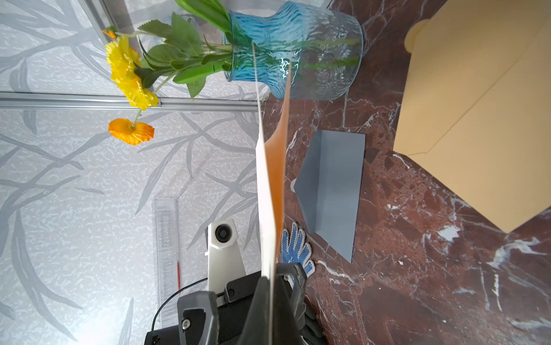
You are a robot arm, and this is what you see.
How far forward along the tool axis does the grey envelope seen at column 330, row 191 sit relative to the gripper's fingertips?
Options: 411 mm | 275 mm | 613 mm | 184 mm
275 mm
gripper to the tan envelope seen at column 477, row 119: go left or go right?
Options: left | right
right
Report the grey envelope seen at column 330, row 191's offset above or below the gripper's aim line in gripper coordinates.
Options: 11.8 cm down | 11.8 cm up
11.8 cm down
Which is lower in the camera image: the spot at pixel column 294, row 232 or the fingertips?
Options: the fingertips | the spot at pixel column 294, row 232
the fingertips
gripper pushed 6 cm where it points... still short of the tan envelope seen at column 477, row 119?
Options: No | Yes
Yes
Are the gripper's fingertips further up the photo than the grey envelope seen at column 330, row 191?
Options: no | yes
no
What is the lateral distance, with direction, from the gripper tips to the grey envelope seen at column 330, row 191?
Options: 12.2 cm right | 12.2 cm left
12.2 cm right
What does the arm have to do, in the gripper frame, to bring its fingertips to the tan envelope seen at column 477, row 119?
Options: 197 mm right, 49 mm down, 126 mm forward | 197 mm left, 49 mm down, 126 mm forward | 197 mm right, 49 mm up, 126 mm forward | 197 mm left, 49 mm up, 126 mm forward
197 mm right, 49 mm up, 126 mm forward
